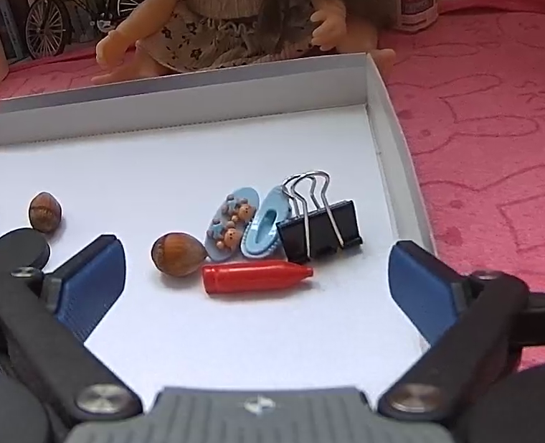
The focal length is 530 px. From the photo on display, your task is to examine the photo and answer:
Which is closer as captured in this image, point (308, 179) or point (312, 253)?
point (312, 253)

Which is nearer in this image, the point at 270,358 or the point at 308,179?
the point at 270,358

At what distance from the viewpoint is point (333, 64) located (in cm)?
30.3

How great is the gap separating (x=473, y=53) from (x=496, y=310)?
31.9 centimetres

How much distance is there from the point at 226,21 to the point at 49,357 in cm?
35.1

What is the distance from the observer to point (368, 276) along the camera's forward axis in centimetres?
22.1

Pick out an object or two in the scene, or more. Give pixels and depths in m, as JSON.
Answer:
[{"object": "black binder clip", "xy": [320, 223], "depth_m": 0.225}]

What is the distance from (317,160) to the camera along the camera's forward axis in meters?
0.284

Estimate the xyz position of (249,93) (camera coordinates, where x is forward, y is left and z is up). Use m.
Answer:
(0.315, 0.014, 0.077)

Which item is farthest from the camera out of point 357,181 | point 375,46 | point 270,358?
point 375,46

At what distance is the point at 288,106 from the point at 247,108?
0.084 feet

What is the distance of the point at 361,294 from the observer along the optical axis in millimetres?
216

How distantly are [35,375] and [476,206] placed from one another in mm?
219

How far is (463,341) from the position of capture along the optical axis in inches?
2.97

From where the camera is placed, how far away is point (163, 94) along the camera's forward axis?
1.047 feet

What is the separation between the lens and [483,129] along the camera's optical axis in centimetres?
28.6

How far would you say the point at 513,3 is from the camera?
395 mm

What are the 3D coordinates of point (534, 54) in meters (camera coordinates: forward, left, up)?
(0.336, -0.189, 0.111)
